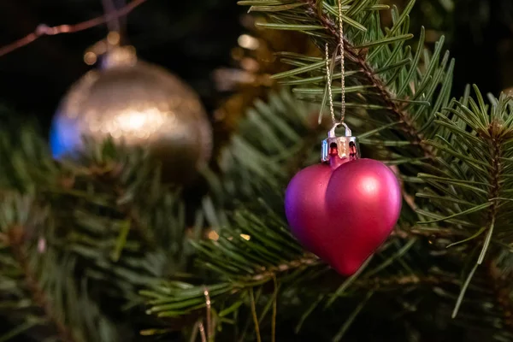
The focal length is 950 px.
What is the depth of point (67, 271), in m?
0.451
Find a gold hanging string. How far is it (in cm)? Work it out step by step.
Pixel: (208, 313)
Edge pixels: (206, 286), (209, 340)
Size in the image = √((209 - 206)² + (340 - 286)²) = 54 px
True size ≈ 2.0 cm
Depth = focal length · true size / size in the image = 950 · 2.0 / 54 = 35.2 cm
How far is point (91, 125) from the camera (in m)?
0.502
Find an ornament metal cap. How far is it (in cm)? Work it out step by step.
Pixel: (340, 144)
Edge pixels: (322, 145), (357, 144)
Size in the image = √((357 - 322)² + (145 - 144)²) = 35 px
True size ≈ 1.2 cm
Depth = focal length · true size / size in the image = 950 · 1.2 / 35 = 32.6 cm
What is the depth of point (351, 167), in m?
0.320
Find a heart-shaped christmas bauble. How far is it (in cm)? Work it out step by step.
Pixel: (344, 210)
Edge pixels: (292, 232), (399, 186)
Size in the image = √((399 - 292)² + (232 - 186)²) = 116 px
True size ≈ 3.9 cm
Depth = focal length · true size / size in the image = 950 · 3.9 / 116 = 31.9 cm
